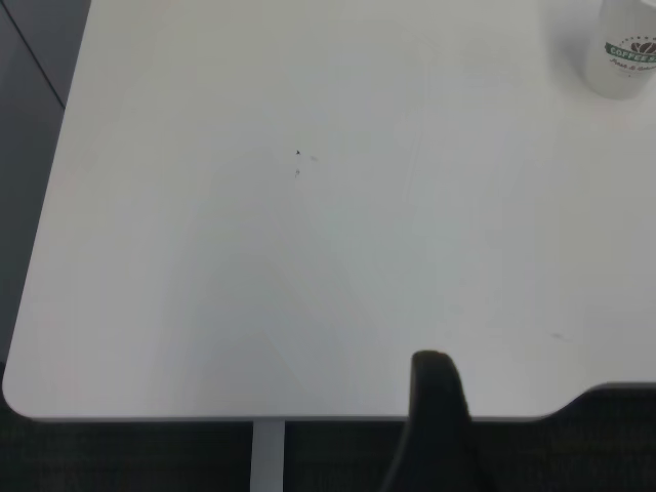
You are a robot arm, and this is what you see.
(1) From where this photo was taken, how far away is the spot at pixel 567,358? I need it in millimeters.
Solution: 505 mm
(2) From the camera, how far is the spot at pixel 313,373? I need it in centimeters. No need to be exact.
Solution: 50 cm
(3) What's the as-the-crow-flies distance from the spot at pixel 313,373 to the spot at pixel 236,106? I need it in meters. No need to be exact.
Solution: 0.28 m
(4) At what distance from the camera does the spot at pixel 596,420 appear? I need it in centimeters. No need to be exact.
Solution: 125 cm
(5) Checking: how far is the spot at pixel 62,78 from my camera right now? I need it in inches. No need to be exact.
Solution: 47 in
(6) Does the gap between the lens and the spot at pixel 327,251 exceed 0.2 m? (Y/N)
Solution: Y
